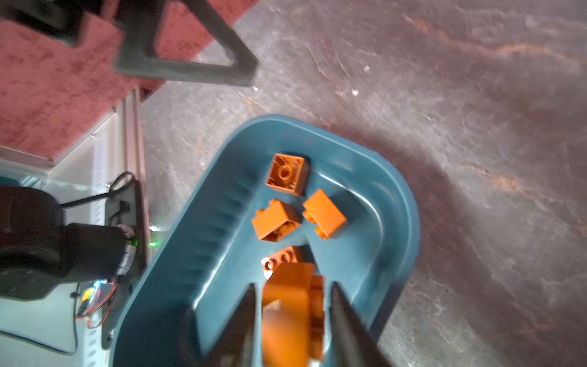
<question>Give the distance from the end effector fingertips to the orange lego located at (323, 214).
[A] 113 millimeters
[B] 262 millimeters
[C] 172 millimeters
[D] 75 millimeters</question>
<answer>D</answer>
